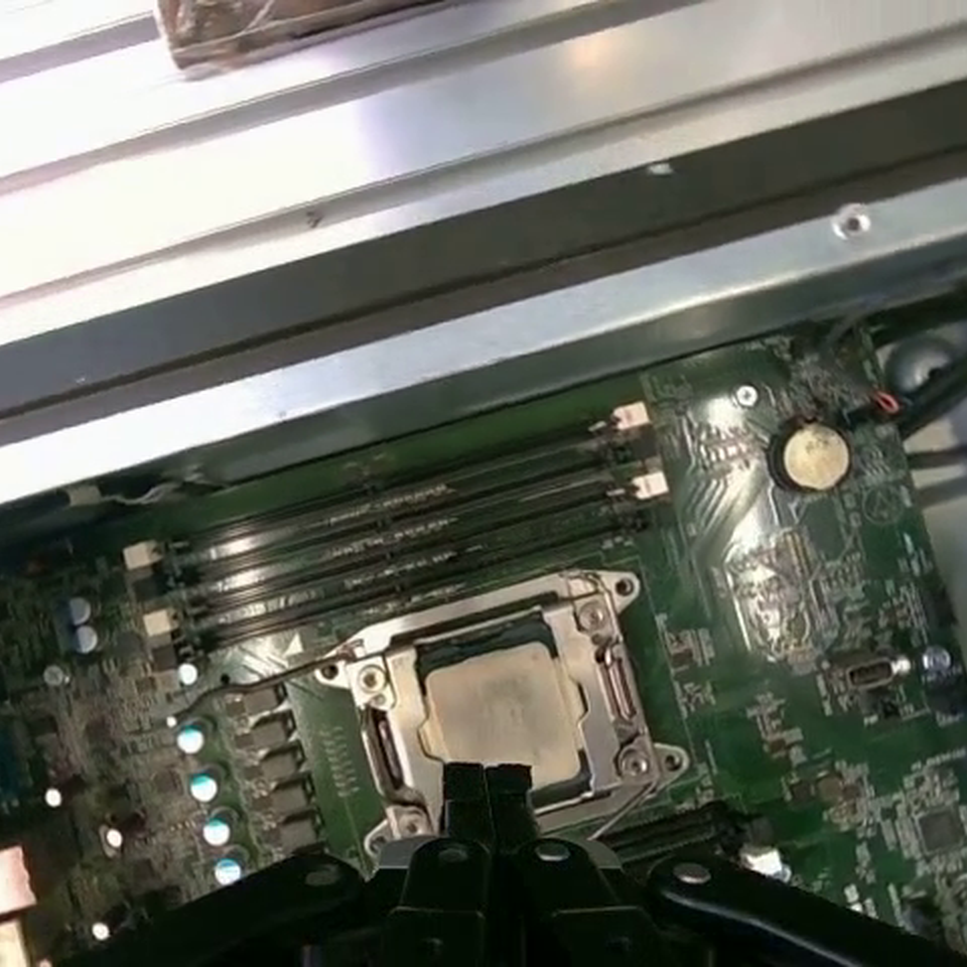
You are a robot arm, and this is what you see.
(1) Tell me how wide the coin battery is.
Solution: 0.024m
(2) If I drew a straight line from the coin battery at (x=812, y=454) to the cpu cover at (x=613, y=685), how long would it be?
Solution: 0.092m
